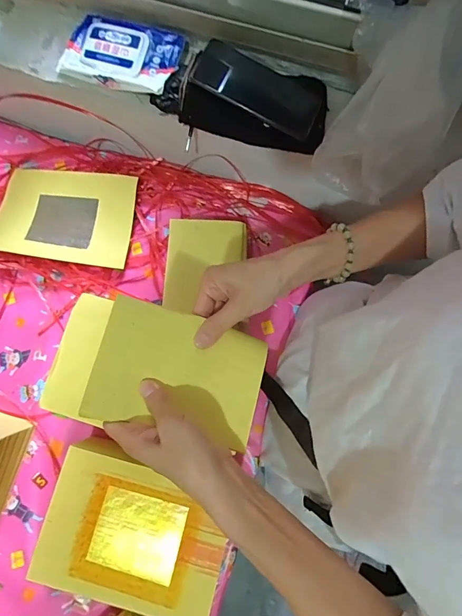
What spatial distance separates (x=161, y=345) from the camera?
0.35m

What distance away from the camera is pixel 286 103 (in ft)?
1.79

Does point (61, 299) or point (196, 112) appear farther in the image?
point (61, 299)

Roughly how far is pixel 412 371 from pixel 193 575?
15.57 inches

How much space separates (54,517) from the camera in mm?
459

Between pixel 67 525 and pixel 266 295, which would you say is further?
pixel 67 525

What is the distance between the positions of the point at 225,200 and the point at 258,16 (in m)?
0.25

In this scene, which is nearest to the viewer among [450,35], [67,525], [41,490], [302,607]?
[302,607]

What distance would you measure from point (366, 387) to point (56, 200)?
57.3 centimetres

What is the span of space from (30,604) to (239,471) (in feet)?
1.50

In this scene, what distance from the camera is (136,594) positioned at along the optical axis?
444 mm

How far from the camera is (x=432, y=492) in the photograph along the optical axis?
195mm

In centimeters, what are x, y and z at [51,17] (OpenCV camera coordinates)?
(-27.0, -43.8, 54.7)

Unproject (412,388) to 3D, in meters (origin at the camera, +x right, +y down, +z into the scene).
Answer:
(0.112, 0.050, 0.224)

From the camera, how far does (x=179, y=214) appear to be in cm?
62.6

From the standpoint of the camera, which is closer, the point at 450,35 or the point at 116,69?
the point at 450,35

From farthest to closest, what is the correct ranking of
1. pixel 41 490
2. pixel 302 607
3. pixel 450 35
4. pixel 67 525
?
pixel 41 490
pixel 67 525
pixel 450 35
pixel 302 607

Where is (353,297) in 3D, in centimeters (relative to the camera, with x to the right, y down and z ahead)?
(15.4, -1.4, 45.7)

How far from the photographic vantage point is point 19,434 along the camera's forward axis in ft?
1.72

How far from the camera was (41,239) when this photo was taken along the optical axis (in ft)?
1.95

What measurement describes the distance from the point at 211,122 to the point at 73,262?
0.31 meters

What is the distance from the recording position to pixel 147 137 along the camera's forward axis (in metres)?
0.59

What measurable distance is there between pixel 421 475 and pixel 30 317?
0.60 metres
